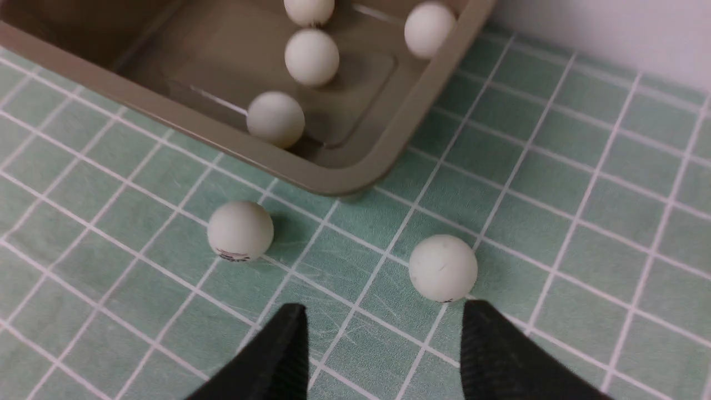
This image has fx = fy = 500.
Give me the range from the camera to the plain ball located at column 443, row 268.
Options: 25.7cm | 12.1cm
25.7cm
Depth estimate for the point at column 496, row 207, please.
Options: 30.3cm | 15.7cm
30.3cm
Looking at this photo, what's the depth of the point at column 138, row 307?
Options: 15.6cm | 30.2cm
30.2cm
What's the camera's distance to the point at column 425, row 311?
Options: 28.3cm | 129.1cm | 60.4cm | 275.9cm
28.3cm
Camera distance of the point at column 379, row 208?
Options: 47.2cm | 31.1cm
31.1cm
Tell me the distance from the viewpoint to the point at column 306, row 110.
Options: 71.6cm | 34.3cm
34.3cm
